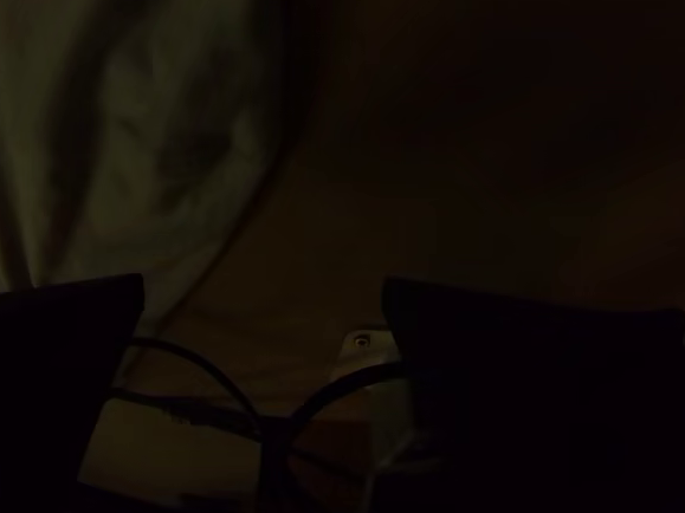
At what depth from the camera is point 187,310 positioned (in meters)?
0.18

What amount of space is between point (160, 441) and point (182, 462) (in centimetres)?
5.3

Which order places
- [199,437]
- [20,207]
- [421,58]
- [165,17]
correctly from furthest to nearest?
[199,437]
[20,207]
[421,58]
[165,17]

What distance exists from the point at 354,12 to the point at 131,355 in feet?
0.69

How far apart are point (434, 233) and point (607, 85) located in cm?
8.9

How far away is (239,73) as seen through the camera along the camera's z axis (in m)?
0.10

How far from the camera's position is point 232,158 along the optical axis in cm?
12.2

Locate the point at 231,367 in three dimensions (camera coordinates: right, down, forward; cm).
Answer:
(-5.8, 6.2, 21.3)

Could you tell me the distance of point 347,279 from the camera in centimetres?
16.9

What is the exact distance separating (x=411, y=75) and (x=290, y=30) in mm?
39

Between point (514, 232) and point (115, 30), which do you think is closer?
point (115, 30)

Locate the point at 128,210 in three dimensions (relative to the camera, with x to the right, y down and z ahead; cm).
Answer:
(-8.0, -1.5, 13.7)

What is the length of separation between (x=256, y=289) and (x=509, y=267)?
4.38 inches

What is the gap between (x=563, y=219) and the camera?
155 millimetres

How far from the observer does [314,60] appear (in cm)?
10.9

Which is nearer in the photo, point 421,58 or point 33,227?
point 421,58

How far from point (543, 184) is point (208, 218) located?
128 mm

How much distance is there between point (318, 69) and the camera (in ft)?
0.36

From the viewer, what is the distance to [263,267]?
0.535 feet

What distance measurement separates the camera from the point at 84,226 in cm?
14.4

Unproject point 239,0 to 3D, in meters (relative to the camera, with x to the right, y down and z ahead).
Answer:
(-0.023, -0.062, 0.083)

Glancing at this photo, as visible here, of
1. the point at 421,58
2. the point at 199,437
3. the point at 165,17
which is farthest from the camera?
the point at 199,437

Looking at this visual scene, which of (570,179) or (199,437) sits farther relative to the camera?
(199,437)
